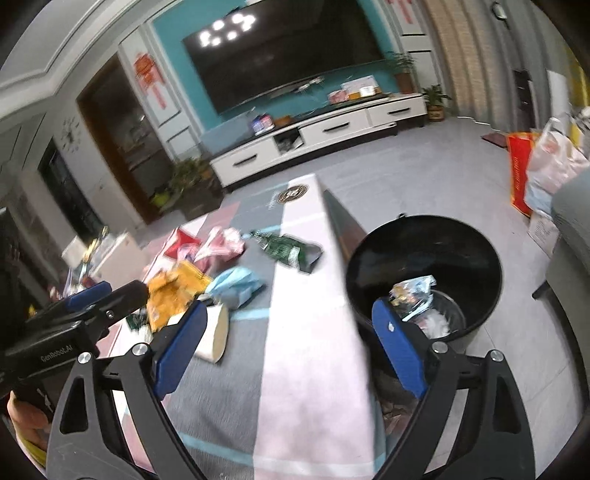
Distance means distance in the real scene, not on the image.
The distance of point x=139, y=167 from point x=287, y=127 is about 8.5 feet.
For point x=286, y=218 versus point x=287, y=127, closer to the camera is point x=286, y=218.
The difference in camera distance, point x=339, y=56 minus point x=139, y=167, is -4.2 feet.
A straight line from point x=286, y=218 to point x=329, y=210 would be 0.3 feet long.
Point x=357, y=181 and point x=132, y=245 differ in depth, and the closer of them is point x=132, y=245.
